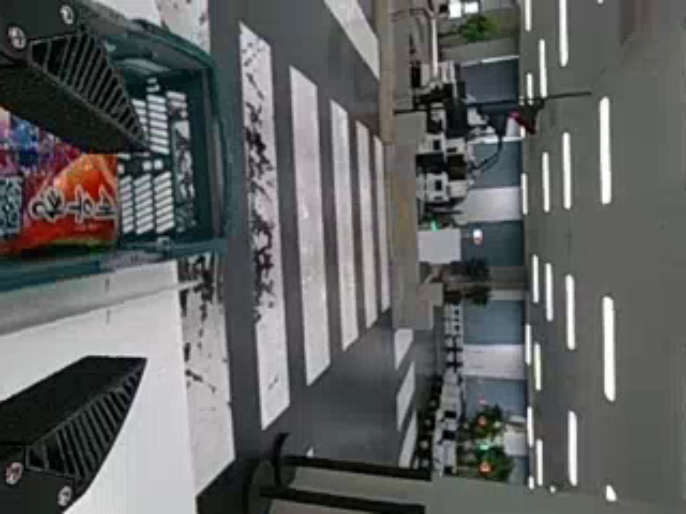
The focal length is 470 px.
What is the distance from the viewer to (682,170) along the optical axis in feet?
12.512

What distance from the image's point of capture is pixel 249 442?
2441mm

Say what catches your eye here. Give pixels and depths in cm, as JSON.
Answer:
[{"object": "snack bag", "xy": [52, 202], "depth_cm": 35.0}, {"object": "crate", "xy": [219, 170], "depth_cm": 48.4}]

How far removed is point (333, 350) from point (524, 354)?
1124.7 centimetres

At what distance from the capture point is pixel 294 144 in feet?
10.411

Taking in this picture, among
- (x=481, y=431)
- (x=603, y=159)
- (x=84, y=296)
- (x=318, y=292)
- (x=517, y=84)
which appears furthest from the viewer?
(x=517, y=84)

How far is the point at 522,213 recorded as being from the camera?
1366.7cm

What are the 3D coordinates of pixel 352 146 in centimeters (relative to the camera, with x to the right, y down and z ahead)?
(8.8, -112.5, 475.1)

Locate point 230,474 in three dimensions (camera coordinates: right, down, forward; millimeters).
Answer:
(-554, 1069, 2238)

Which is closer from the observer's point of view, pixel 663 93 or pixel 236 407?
pixel 236 407

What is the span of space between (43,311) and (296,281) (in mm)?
2722

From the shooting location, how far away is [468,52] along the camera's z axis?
44.772 ft

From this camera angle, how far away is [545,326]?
34.909 feet

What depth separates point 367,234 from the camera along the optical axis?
208.03 inches

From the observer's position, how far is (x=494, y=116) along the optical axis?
6.125 m

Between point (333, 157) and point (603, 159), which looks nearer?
point (333, 157)

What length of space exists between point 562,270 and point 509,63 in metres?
7.300

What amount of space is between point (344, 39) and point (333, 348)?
2977 mm
